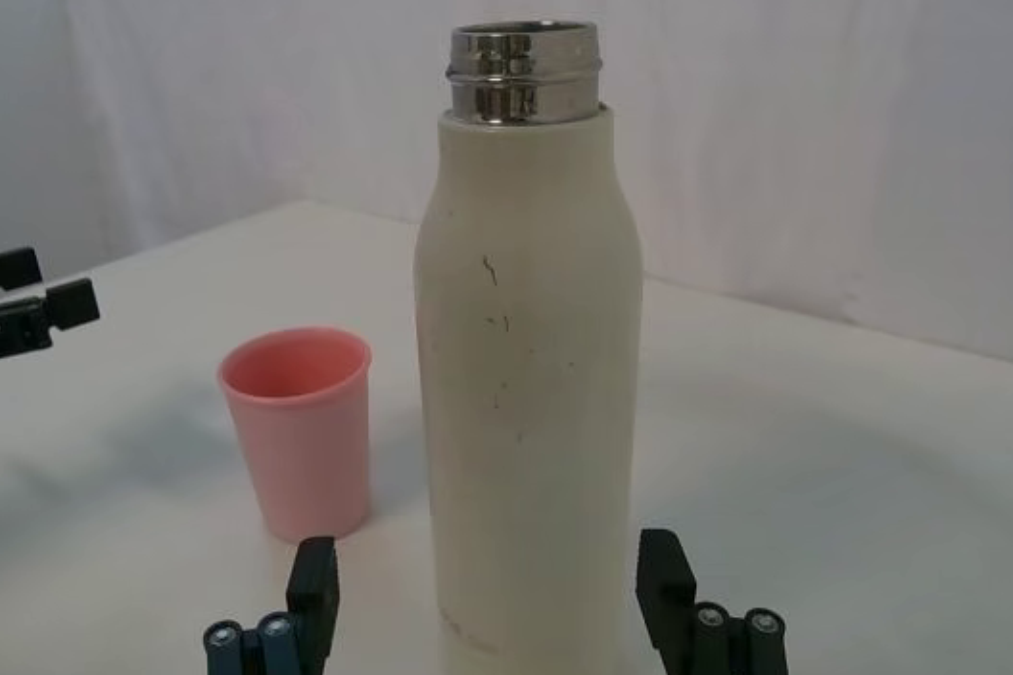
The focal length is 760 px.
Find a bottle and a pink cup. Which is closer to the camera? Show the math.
Bottle: at (526, 254), depth ≈ 18.9 cm
Pink cup: at (302, 465), depth ≈ 32.5 cm
Depths: 18.9 < 32.5
Answer: bottle
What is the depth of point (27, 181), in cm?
98.7
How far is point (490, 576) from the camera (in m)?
0.23
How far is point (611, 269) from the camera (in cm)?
19.6
